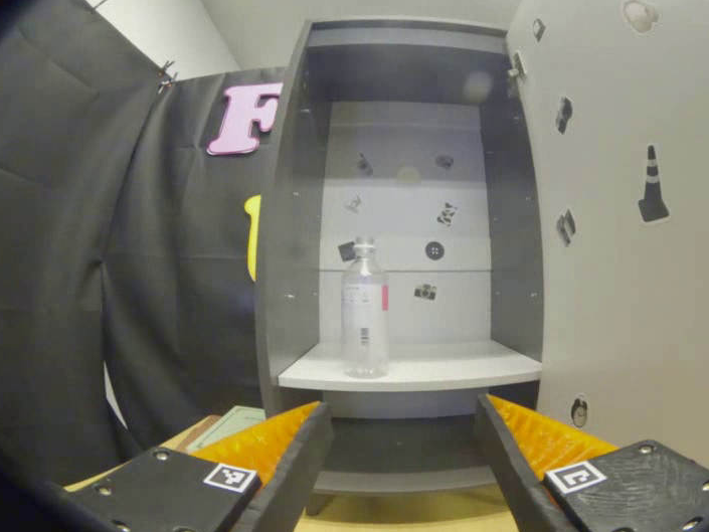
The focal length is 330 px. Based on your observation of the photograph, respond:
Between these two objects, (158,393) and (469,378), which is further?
(158,393)

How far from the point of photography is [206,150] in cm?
89.4

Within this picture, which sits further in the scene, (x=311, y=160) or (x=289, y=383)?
(x=311, y=160)

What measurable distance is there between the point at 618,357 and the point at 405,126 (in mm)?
678

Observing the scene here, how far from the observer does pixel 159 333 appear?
819 mm

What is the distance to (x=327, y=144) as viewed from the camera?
0.69 m

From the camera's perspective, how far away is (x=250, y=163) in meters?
0.88

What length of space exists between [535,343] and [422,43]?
57.3cm

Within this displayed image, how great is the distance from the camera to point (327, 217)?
66.7cm

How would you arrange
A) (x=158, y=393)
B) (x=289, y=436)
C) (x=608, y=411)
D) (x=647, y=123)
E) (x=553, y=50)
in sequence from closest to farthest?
(x=289, y=436) < (x=647, y=123) < (x=608, y=411) < (x=553, y=50) < (x=158, y=393)

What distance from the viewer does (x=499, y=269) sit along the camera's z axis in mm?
563

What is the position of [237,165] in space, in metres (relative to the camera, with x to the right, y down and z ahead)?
(-0.361, -0.332, 0.882)

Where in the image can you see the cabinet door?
(688, 209)

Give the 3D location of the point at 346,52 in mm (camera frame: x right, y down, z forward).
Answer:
(-31, -414, 443)

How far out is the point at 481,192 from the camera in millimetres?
641

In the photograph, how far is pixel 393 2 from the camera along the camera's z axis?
139.8cm

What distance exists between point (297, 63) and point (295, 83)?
43 mm

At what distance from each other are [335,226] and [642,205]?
0.56 meters

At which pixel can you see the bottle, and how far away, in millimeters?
(364, 311), 387 millimeters
